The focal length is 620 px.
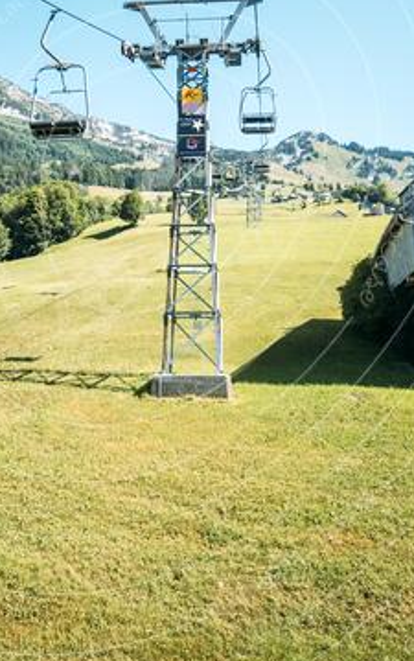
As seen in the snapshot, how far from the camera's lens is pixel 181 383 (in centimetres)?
2003

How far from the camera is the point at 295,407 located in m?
19.0

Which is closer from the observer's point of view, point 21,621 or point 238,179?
point 21,621

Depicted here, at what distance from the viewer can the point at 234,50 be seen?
19.5 metres

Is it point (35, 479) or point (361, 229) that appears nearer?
point (35, 479)

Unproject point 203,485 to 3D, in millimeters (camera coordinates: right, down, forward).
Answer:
(-133, 3145, 13978)

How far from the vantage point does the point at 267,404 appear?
766 inches

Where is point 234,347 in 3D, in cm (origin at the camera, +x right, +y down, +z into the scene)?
(112, 52, 2786)

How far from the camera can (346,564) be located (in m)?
11.0

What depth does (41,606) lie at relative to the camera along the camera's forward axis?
9.98 meters

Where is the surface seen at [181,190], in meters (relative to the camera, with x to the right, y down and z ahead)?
(-0.88, -4.74, 20.35)

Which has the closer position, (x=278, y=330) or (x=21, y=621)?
(x=21, y=621)

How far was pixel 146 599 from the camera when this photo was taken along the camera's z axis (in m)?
10.1

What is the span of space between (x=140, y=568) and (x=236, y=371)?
526 inches

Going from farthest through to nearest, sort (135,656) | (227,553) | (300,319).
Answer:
(300,319), (227,553), (135,656)

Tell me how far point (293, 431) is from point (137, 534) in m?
6.24

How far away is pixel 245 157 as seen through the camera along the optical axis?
89.0 ft

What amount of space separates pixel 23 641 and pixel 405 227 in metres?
19.9

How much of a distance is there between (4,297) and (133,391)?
2547 centimetres

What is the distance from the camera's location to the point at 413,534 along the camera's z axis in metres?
11.9

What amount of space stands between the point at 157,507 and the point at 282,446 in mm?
4181

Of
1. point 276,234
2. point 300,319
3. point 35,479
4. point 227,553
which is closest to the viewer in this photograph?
point 227,553

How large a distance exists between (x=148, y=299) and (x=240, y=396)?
1973cm
